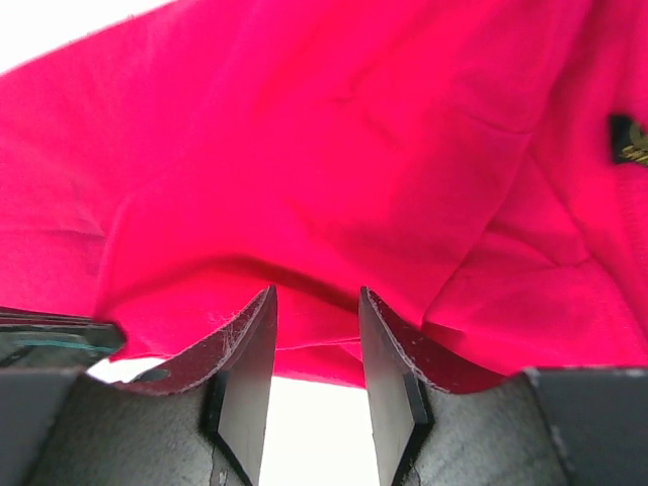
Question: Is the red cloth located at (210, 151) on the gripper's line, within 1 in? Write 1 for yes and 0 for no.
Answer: 0

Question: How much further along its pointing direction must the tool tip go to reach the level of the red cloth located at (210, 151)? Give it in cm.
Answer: 8.0 cm or so.

